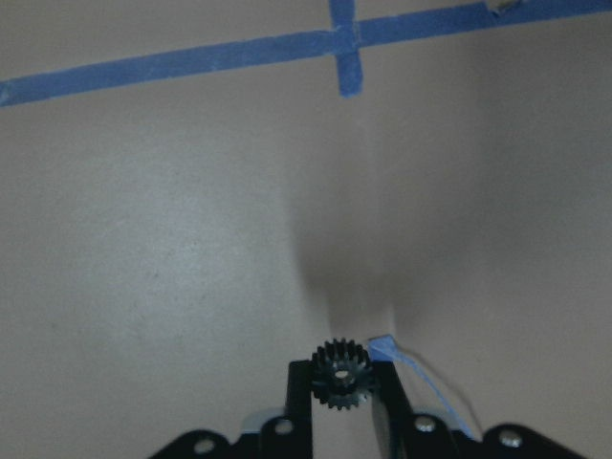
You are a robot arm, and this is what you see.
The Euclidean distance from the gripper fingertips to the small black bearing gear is 0.010 metres.
